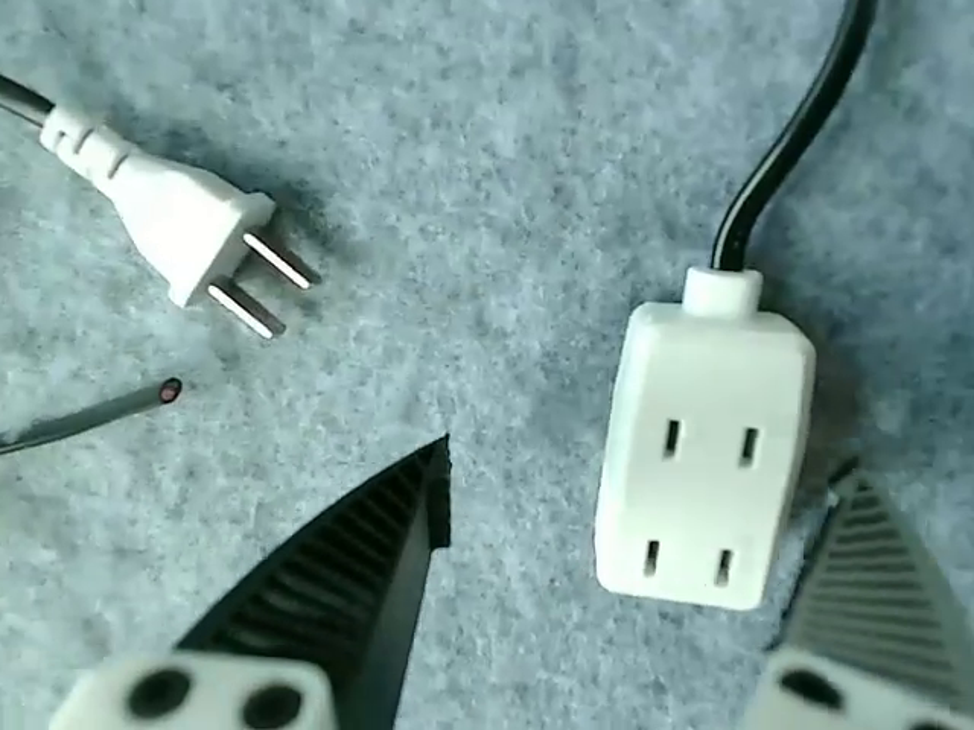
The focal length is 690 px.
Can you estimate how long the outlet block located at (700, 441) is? Roughly 5.5 cm at its longest.
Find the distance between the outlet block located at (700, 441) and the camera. Approximately 10.7 cm.
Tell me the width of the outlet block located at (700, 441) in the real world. I'd say 3.0 cm.
